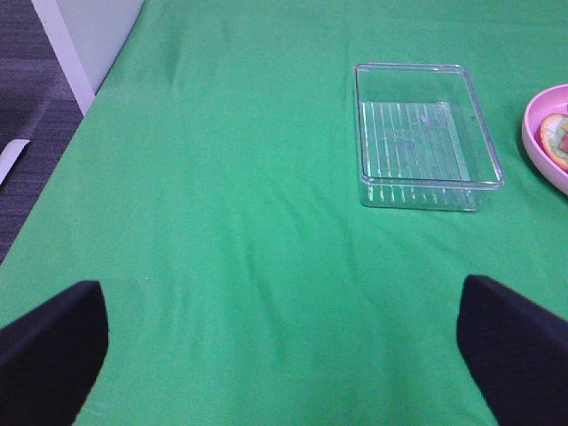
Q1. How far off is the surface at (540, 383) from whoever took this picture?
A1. Approximately 8.8 centimetres.

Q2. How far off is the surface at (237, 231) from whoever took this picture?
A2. Approximately 43.5 centimetres.

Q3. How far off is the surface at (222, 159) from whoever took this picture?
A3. Approximately 49.9 centimetres.

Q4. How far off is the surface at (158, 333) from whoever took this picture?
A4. Approximately 36.9 centimetres.

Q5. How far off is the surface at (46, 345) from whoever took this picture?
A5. Approximately 9.2 centimetres.

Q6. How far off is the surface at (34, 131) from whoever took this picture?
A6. Approximately 163.3 centimetres.

